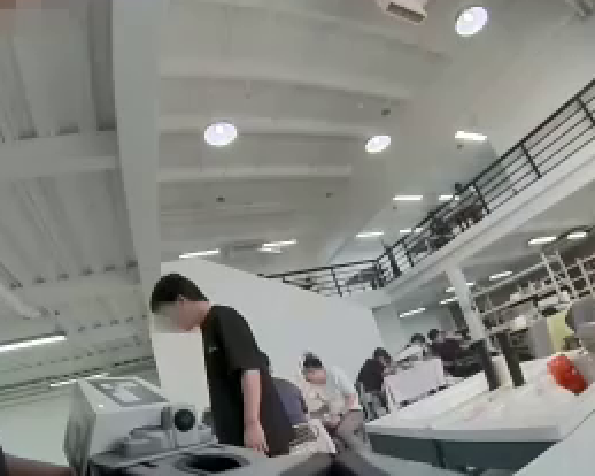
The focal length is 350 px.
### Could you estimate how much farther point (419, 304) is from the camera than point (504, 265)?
Around 3.1 ft.

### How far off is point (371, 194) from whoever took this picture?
Around 22.6 ft.

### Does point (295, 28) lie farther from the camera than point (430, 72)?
No.

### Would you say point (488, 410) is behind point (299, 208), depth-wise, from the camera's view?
No.

